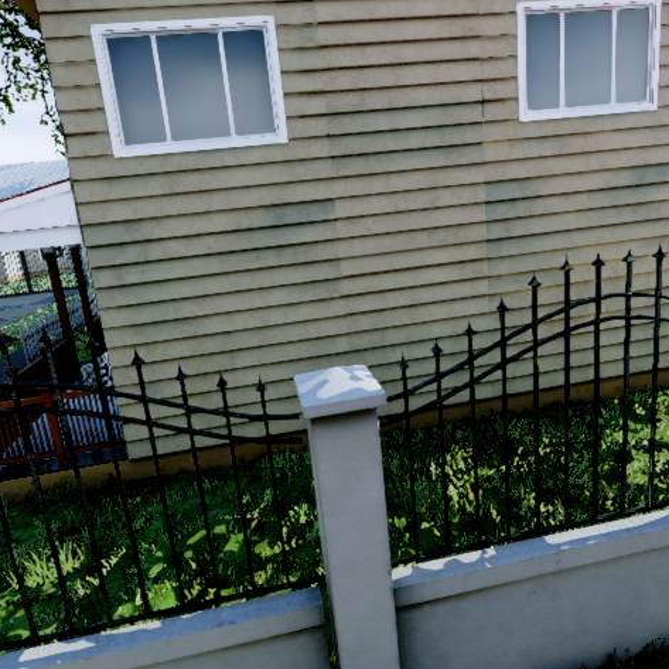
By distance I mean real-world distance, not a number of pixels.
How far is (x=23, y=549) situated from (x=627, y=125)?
873 cm

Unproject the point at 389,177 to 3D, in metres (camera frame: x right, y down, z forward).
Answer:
(0.69, -2.00, 5.58)

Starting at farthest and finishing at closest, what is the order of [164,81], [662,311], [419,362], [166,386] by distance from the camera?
[662,311]
[419,362]
[166,386]
[164,81]

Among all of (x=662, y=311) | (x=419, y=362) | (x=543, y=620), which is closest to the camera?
(x=543, y=620)

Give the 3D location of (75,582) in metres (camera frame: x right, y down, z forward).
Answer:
(-2.49, 2.35, 4.49)

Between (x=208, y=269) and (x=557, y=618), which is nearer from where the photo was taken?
(x=557, y=618)

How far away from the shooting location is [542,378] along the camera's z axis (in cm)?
675

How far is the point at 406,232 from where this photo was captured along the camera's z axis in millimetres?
5810

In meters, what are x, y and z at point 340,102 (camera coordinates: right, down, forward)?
(0.07, -2.81, 5.22)

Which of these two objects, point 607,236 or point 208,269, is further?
point 607,236

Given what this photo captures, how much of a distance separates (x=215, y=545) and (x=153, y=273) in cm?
309

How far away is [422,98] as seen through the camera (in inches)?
212

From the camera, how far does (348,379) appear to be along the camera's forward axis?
2427 mm

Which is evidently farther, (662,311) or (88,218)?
(662,311)

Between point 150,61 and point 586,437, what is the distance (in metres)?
7.02

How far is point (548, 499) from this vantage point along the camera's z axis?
5045 mm

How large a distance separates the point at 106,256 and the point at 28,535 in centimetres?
327

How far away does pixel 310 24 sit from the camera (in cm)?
494

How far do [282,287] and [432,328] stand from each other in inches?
83.5

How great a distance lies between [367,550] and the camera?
2633 mm

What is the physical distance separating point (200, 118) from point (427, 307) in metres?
3.72

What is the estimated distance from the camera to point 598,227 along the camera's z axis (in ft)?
20.7

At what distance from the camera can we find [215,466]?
6.18m
